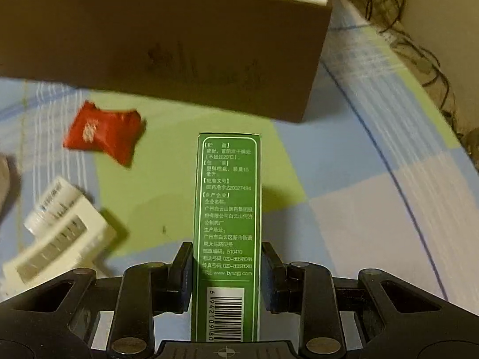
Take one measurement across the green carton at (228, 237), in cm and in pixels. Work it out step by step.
True size ~ 2.5 cm
Edges: (192, 237), (261, 238)
Size in the image = sqrt((261 - 192)**2 + (238 - 237)**2) = 69 px
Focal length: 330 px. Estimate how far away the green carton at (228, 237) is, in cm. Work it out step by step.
Distance = focal length * true size / size in the image = 330 * 2.5 / 69 = 12.0 cm
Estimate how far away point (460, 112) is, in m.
0.663
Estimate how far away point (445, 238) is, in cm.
21.2
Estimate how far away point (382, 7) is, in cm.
74.2
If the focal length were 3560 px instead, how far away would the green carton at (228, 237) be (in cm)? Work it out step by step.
Distance = focal length * true size / size in the image = 3560 * 2.5 / 69 = 129.0 cm
